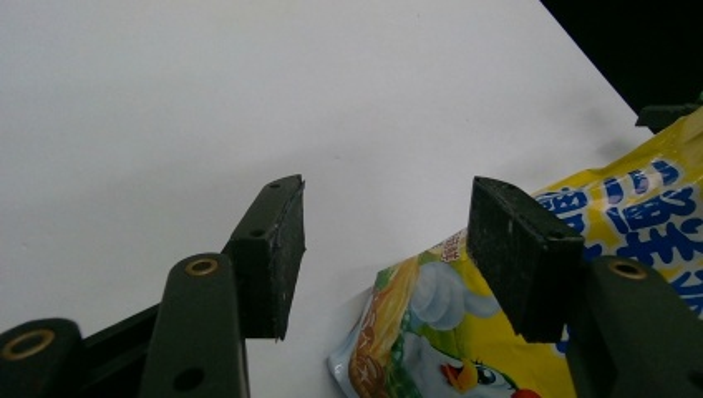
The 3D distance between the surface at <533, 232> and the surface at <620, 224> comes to 5.4 centimetres.
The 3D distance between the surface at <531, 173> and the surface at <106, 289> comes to 34.3 centimetres.
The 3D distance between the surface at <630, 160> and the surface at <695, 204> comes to 3.1 centimetres.
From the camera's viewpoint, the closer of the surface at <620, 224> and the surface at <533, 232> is the surface at <533, 232>.
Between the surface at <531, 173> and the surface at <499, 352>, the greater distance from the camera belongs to the surface at <531, 173>.
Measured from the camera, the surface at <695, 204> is 9.7 centimetres away.
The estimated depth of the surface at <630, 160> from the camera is 12.4 centimetres.
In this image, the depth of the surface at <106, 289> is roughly 15.9 centimetres.
